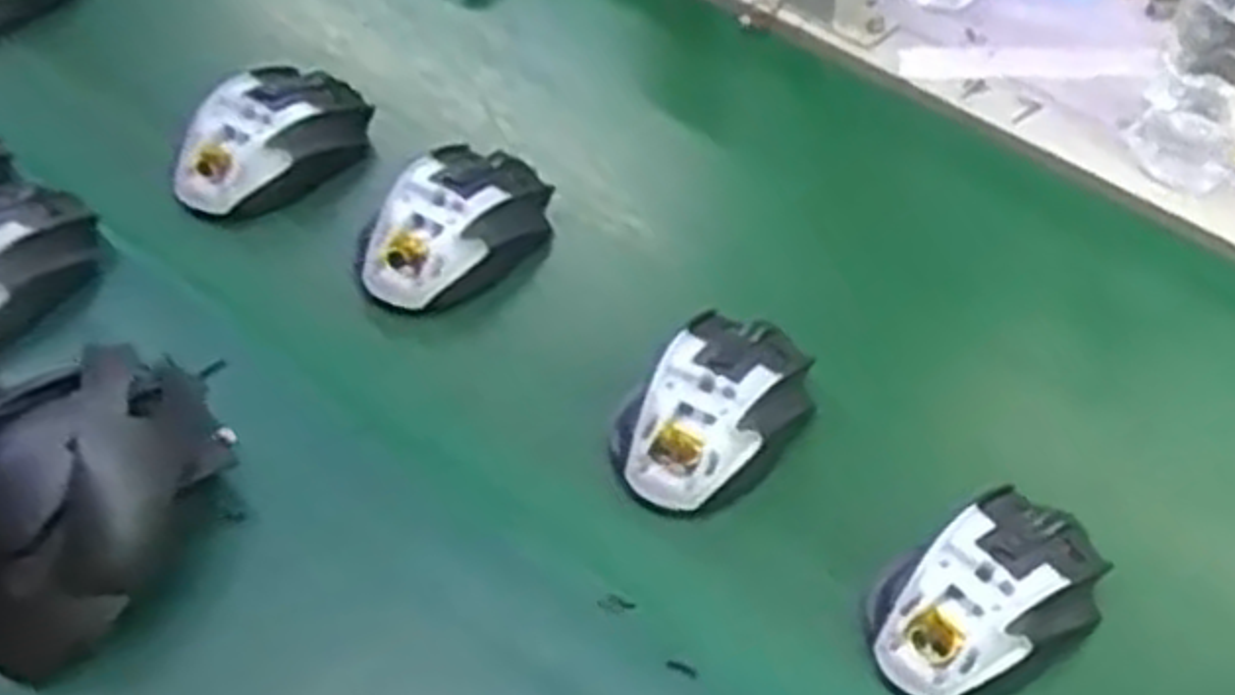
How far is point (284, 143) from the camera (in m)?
0.741
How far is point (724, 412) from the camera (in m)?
0.634
